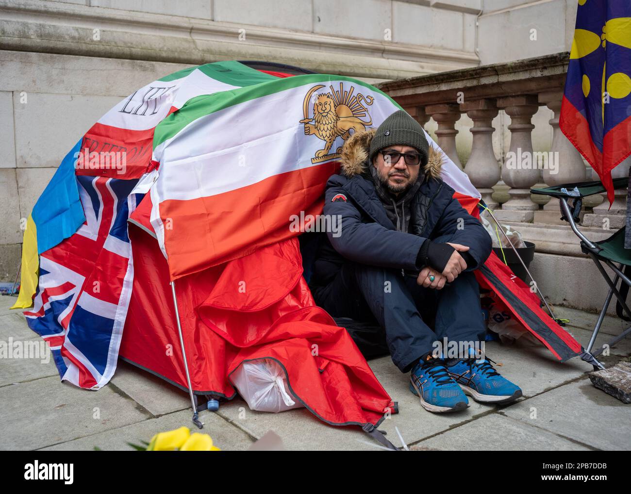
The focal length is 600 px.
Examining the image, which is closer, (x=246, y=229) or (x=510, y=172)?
(x=246, y=229)

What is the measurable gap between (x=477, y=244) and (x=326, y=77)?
1.30 metres

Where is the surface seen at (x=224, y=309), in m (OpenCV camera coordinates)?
(-0.42, 0.29, 2.76)

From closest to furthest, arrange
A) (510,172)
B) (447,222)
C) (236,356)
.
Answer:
(236,356), (447,222), (510,172)

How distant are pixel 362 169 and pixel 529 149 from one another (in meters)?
2.07

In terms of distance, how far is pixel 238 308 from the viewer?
2.76 metres

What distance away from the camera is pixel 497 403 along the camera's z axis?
263 cm

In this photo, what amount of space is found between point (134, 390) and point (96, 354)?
1.20 feet

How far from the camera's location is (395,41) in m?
7.20

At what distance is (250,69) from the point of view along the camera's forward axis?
4.04 m

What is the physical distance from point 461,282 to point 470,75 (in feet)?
7.40

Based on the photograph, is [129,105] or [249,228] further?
[129,105]

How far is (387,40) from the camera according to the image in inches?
280

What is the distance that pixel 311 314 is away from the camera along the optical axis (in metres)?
2.84

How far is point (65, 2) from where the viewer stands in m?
5.06

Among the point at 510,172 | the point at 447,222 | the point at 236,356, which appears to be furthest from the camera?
the point at 510,172

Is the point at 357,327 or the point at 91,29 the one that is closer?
the point at 357,327

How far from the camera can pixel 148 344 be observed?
3.00 meters

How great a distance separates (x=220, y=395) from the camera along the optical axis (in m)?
2.65

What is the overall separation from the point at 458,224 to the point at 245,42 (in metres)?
3.67

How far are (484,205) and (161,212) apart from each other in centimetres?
221

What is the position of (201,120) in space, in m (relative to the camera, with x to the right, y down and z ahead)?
(-0.58, -0.64, 3.04)

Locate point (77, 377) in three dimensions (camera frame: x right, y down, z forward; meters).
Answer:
(-1.18, 0.65, 2.99)
